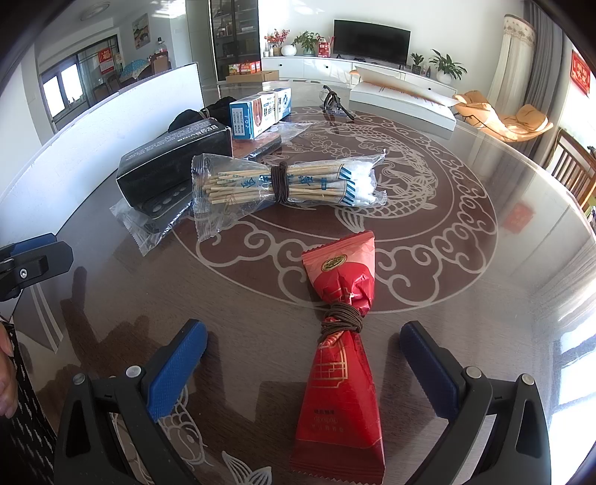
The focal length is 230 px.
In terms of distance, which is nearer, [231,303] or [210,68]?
[231,303]

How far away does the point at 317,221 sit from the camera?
6.49 inches

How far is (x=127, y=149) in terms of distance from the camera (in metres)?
0.234

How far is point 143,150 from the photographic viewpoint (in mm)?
152

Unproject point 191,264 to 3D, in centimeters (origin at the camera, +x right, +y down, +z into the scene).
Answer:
(-7.5, 0.6, 14.3)

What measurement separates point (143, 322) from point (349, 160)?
7.08 inches

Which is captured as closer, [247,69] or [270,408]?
[270,408]

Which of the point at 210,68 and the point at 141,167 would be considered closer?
the point at 141,167

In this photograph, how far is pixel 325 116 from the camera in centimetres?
29.7

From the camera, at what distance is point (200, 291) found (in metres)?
0.132

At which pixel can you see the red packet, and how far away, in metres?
[341,376], 0.084 metres

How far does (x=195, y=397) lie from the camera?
94mm

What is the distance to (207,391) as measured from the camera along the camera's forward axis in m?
0.097

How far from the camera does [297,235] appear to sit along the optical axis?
0.157 metres

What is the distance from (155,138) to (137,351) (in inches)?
12.73

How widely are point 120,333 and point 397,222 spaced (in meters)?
0.217

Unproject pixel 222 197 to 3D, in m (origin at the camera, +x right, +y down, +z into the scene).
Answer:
(-0.058, -0.042, 0.157)

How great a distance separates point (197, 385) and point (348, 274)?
0.100 metres
